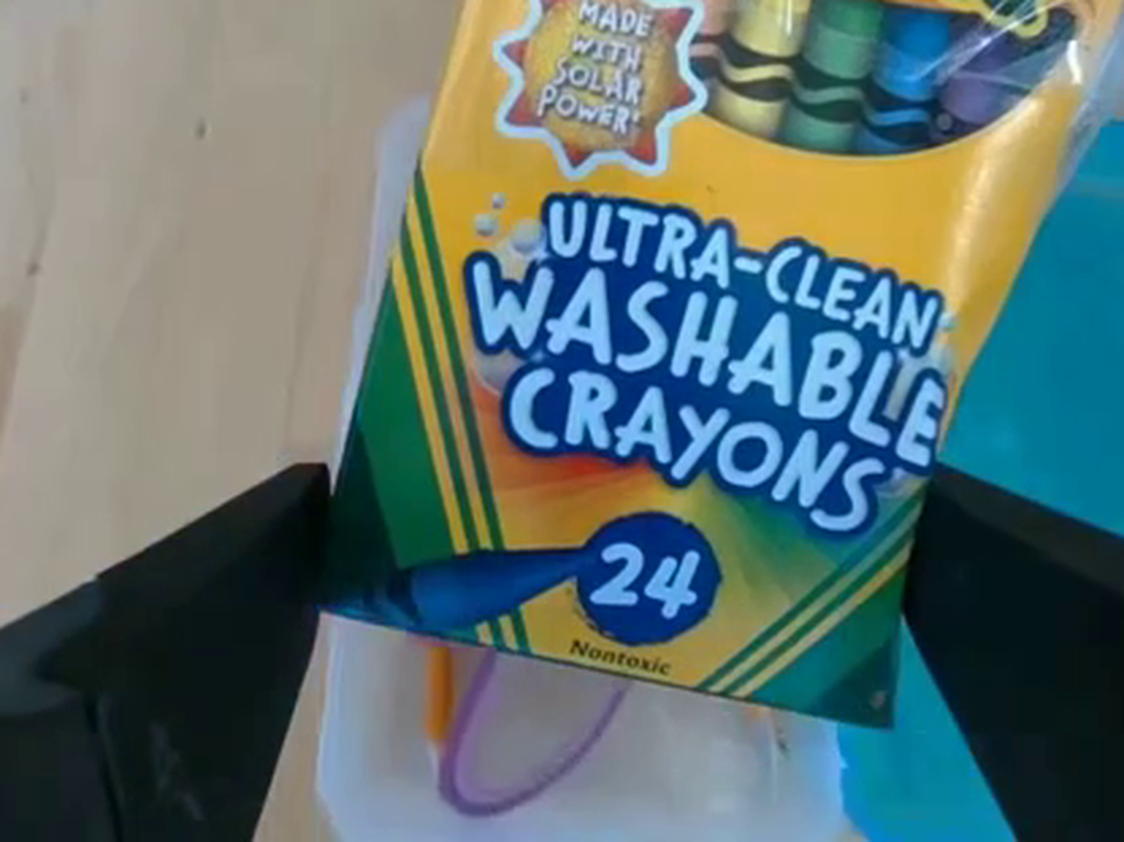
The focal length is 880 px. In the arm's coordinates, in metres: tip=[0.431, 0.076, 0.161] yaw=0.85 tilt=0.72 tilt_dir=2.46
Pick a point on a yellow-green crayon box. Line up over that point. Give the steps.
Yellow-green crayon box: pixel (713, 274)
Going straight down, the gripper lands at: (616, 503)
Error right in the picture ≈ 0.008 m
Error up in the picture ≈ 0.018 m
Picture right, in the arm's axes = (cos(yaw), sin(yaw)) = (cos(0.85), sin(0.85)) = (0.660, 0.751)
Picture up, in the arm's axes = (-sin(yaw), cos(yaw)) = (-0.751, 0.660)
Move = error right × picture right + error up × picture up = 0.008 × (0.660, 0.751) + 0.018 × (-0.751, 0.660) = (-0.008, 0.018) m
Target = tip + move = (0.431, 0.076) + (-0.008, 0.018) = (0.423, 0.094) m
Length of the move = √((-0.008)² + 0.018²) = 0.01970 m
Lined up before moving (within 0.02 m)? 0.01970 < 0.02, so yes
